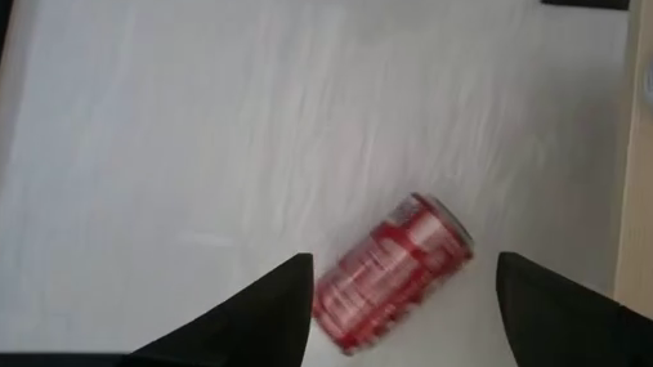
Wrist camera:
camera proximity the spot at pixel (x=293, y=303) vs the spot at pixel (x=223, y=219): The spot at pixel (x=293, y=303).
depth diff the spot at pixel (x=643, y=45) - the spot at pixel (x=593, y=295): 5 inches.
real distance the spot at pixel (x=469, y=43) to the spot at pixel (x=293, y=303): 13 inches.
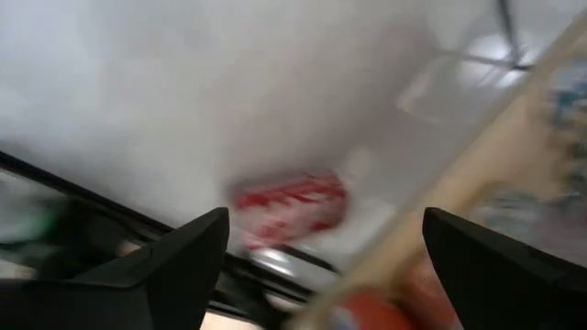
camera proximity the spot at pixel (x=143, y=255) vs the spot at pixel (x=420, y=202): The spot at pixel (x=143, y=255).
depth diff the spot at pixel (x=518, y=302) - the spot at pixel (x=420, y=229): -6 inches.
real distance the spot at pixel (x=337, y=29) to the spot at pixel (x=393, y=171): 8 inches.
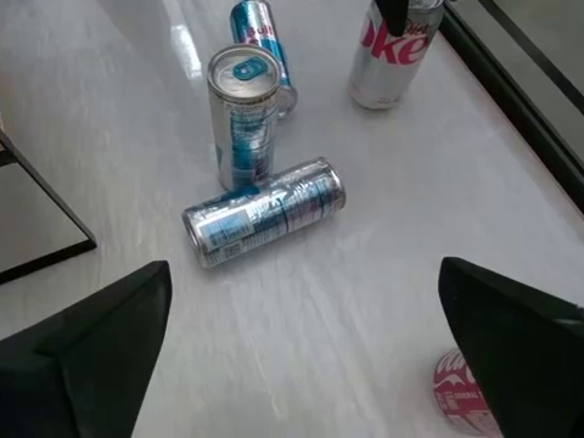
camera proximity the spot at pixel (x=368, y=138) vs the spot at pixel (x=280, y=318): The spot at pixel (x=280, y=318).
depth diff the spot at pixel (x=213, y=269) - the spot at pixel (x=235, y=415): 2 inches.
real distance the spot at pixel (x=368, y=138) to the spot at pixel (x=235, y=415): 12 inches.
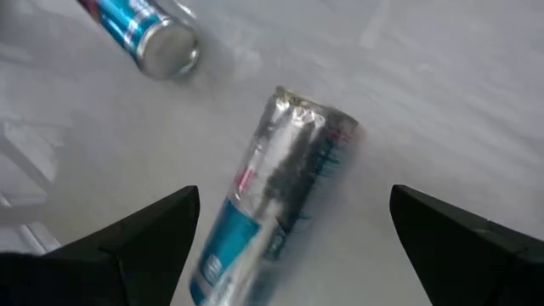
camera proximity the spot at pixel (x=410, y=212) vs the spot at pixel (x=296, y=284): The spot at pixel (x=410, y=212).
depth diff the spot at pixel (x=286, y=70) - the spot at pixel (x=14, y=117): -5 inches.
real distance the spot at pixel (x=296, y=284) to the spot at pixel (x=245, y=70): 6 inches.
